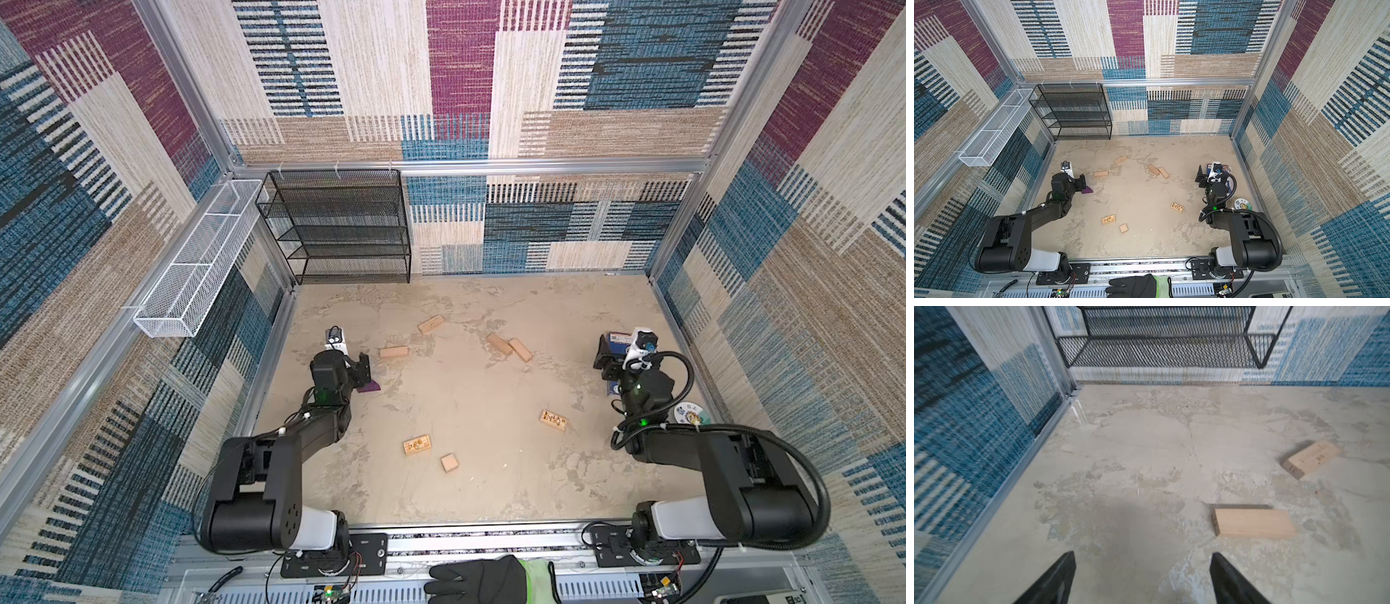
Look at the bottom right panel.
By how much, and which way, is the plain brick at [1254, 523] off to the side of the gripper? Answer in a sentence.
I'd say 4.7 inches to the right.

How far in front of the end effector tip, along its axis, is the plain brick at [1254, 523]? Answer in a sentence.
That'd be 2.4 inches.

